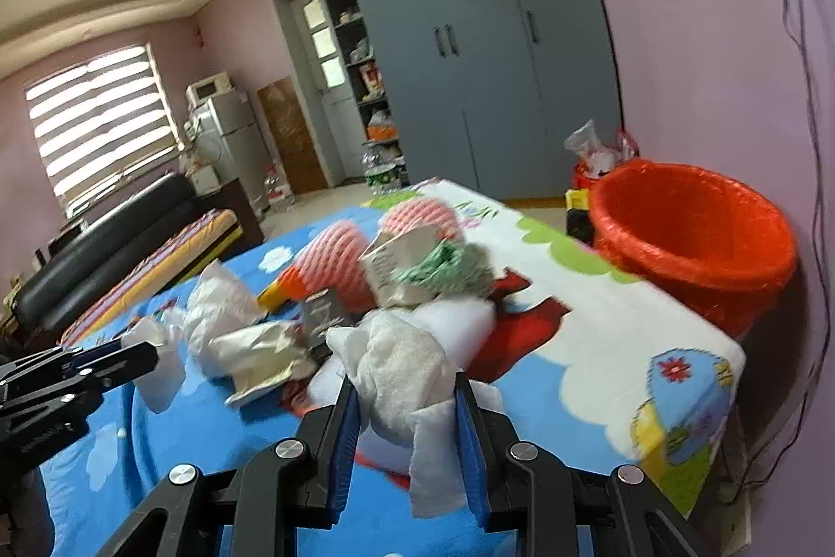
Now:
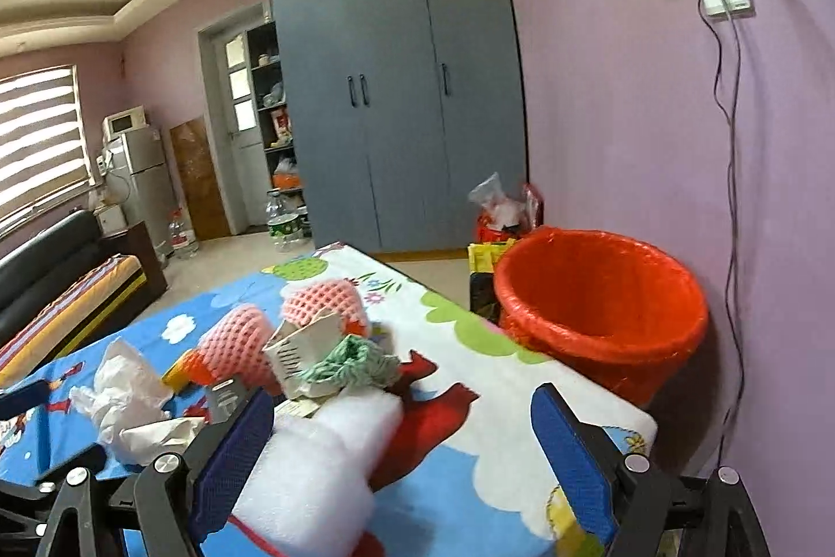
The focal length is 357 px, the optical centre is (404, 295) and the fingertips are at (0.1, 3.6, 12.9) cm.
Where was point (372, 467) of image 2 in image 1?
[463, 365]
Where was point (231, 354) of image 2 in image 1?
[327, 265]
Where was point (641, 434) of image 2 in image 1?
[730, 362]
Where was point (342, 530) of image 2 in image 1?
[431, 426]
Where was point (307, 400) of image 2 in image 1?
[400, 307]
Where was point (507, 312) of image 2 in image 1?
[601, 234]
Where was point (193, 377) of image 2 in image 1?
[288, 293]
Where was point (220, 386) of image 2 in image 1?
[314, 297]
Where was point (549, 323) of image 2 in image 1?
[642, 243]
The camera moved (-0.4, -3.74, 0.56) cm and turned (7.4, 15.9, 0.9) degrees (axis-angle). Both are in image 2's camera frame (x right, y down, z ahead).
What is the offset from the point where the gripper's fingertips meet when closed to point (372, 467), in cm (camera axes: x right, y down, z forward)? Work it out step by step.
Match in image 1: (463, 365)
Lens distortion: too large to triangulate
Depth ~ 22.3 cm
Right of the camera ~ -2.2 cm
Down from the camera ~ 11.8 cm
Offset = (right, down, depth) - fingertips = (-2.2, 11.8, 22.3) - (0.1, 3.6, 12.9) = (-2.3, 8.2, 9.4) cm
Would the fingertips close on that exact spot? no
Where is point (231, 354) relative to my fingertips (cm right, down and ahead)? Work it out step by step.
Match in image 1: (327, 265)
Lens distortion: too large to triangulate
Depth ~ 28.5 cm
Right of the camera ~ -15.2 cm
Down from the camera ~ 5.2 cm
Offset = (right, down, depth) - fingertips = (-15.2, 5.2, 28.5) - (0.1, 3.6, 12.9) = (-15.3, 1.6, 15.6) cm
Would the fingertips close on that exact spot? no
